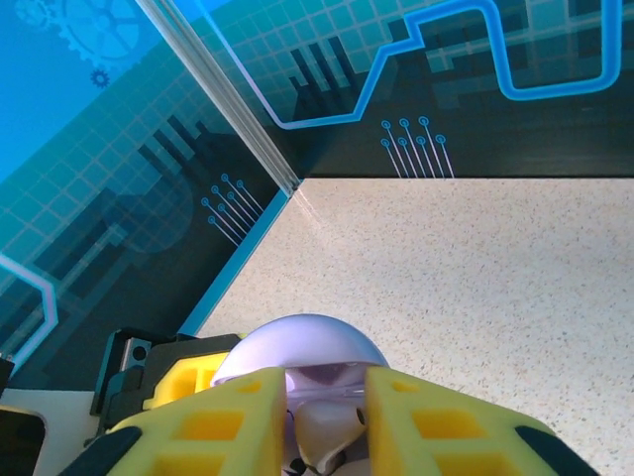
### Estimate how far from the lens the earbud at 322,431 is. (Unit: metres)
It's roughly 0.090 metres from the lens.

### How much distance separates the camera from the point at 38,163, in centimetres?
62.2 centimetres from the camera.

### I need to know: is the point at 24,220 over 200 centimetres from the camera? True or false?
false

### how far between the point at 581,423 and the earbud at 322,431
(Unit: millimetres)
Just about 422 millimetres.

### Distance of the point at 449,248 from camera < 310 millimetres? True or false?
false

